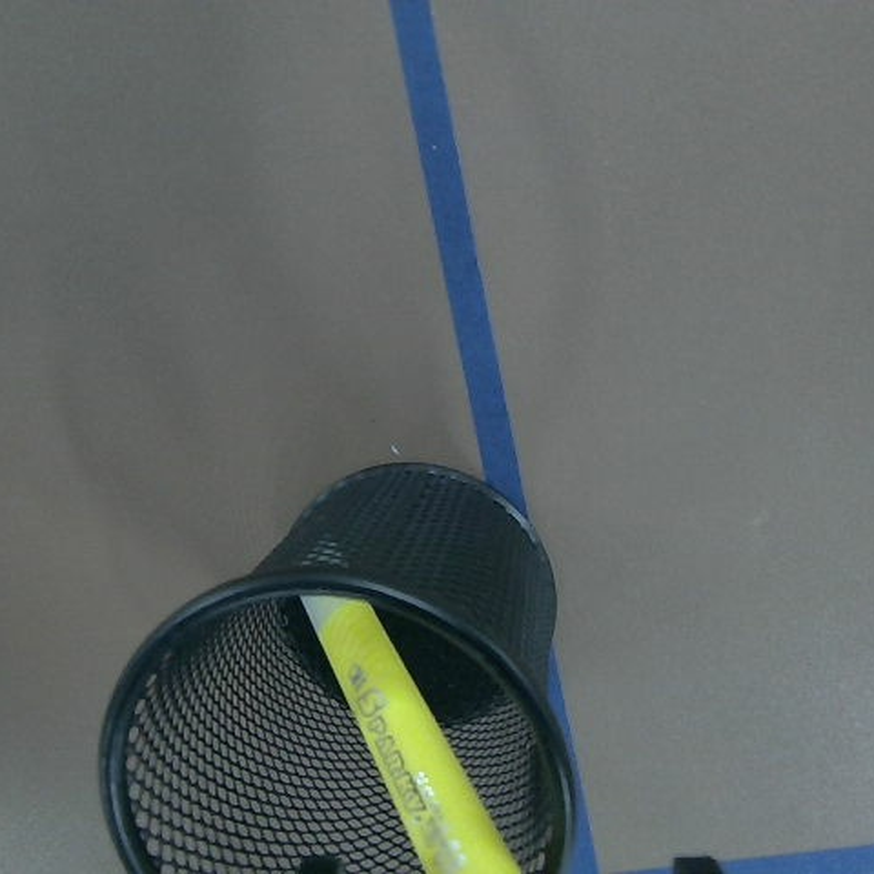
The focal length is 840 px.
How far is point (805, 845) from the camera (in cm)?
25.3
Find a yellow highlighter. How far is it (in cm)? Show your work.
Position in the image: (450, 827)
Edges: (373, 756), (435, 721)
Apparent span = √((435 − 373)² + (756 − 721)²) = 71 px
Physical span ≈ 1.4 cm
Depth = focal length × physical span ÷ apparent span = 840 × 1.4 ÷ 71 = 16.6 cm
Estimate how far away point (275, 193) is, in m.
0.23
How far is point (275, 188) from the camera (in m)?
0.23
